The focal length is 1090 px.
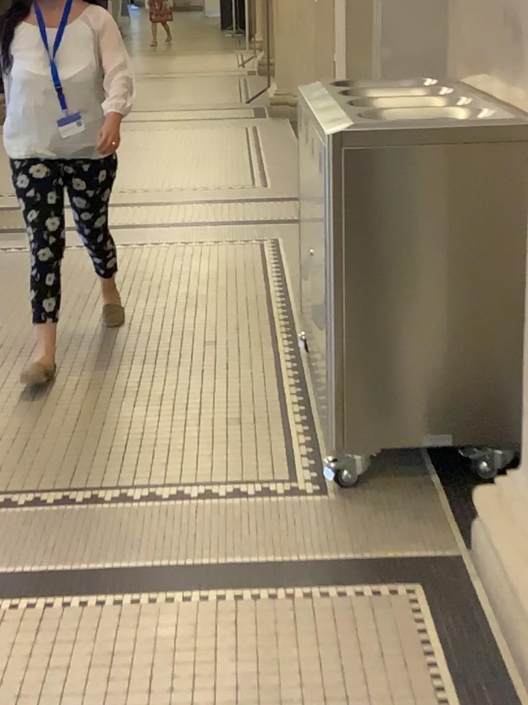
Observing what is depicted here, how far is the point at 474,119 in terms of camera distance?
2.77 m

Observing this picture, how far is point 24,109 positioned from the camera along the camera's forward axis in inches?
152

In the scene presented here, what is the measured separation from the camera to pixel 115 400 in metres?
3.74

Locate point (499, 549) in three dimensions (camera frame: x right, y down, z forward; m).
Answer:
(0.53, 0.44, 2.53)

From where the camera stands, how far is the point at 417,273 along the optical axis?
9.35ft

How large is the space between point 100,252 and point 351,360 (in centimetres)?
141

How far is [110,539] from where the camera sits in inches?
113

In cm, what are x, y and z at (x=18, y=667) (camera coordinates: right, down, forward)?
(-52, 66, 238)

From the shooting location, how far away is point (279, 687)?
230 centimetres

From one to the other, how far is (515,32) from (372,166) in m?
0.58

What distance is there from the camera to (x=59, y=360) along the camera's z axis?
4.09 m

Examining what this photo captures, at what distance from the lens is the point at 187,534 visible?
9.49ft

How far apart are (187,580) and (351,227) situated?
0.96 metres

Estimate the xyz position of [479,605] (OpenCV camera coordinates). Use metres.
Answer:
(0.48, 0.56, 2.53)

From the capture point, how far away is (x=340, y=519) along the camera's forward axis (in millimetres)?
2944
